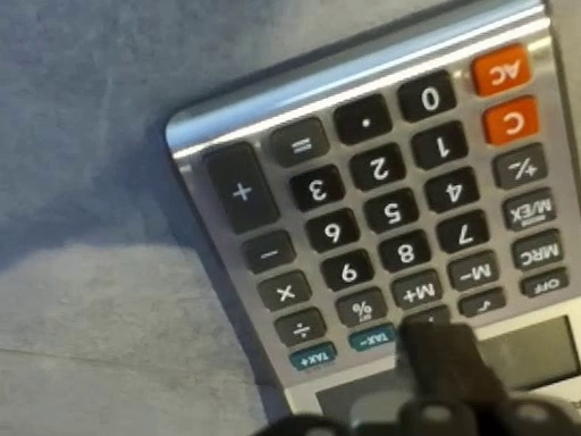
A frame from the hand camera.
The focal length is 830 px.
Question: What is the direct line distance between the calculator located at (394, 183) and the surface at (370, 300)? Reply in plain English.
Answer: approx 3.7cm

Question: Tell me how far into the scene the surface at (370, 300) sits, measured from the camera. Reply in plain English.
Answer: Maybe 24.0cm.

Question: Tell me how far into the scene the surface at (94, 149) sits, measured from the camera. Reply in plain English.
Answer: Estimated at 22.4cm.

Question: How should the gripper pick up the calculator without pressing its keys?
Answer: Grip it by its outer edges and keep the jaws off the keys and the screen.

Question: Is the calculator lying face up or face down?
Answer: It is lying face up, with its keys showing.

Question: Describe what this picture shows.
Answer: A silver calculator with black, orange and teal keys lies upside down to the viewer on a grey surface, with a blurry dark gripper at the bottom edge.

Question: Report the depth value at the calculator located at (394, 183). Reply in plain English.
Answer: That's 22.4cm.

